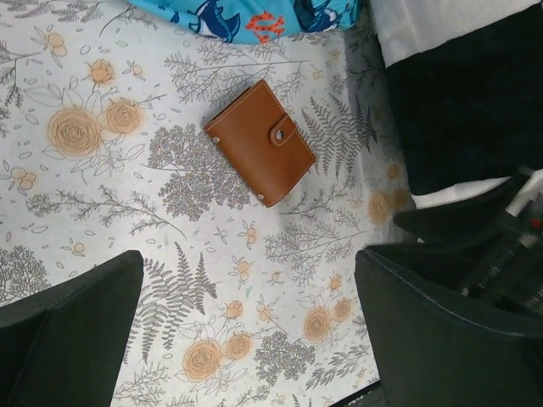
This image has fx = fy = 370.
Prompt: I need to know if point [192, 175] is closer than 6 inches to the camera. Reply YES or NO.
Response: NO.

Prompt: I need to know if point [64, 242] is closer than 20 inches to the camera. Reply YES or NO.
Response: YES.

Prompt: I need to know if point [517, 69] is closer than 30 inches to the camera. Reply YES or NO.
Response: YES.

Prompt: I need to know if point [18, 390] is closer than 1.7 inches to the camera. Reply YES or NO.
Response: NO.

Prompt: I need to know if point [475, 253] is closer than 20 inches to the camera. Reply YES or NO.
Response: YES.

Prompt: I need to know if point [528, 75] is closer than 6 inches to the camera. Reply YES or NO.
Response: NO.

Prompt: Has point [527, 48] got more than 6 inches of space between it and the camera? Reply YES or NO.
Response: YES.

